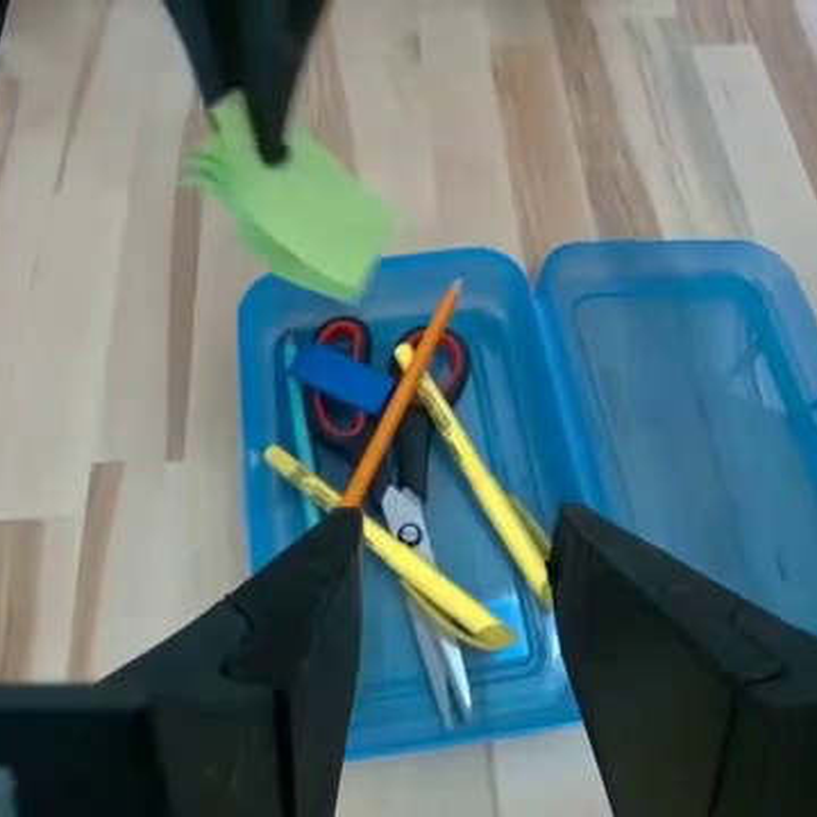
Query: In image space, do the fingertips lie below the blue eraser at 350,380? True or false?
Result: True.
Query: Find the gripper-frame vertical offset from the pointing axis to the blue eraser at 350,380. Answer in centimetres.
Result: It's 5.3 cm down in the gripper's frame.
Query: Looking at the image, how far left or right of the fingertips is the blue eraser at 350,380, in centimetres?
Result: That's 3.0 cm to the left.
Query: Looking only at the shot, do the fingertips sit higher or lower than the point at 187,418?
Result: In the shot, the fingertips appear lower than the point at 187,418.
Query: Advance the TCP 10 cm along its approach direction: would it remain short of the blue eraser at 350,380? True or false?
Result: true
